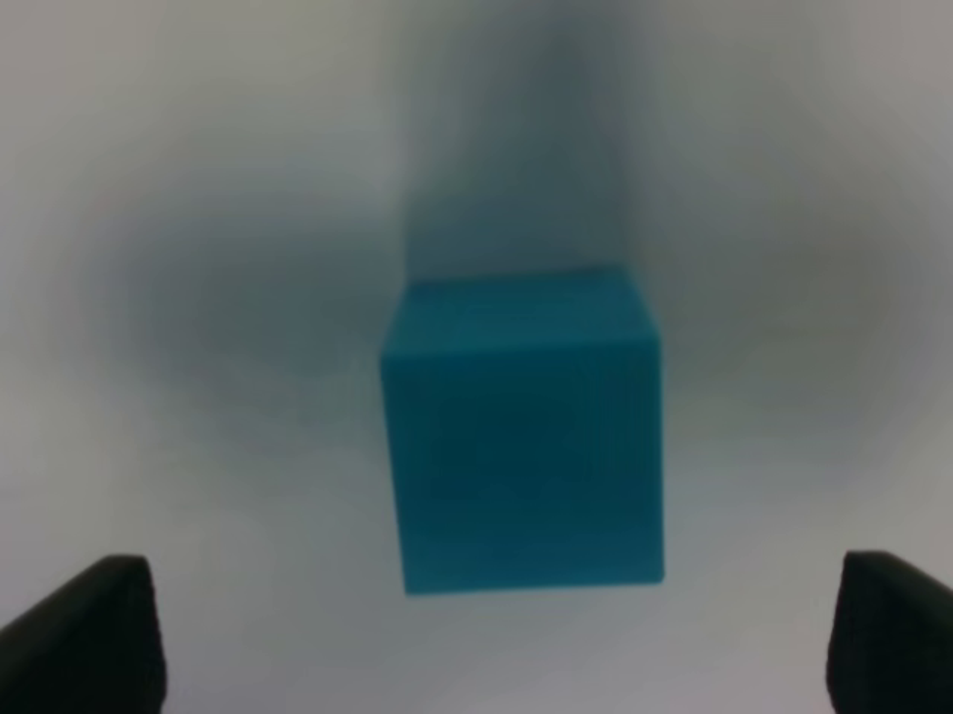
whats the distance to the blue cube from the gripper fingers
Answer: roughly 2.8 centimeters
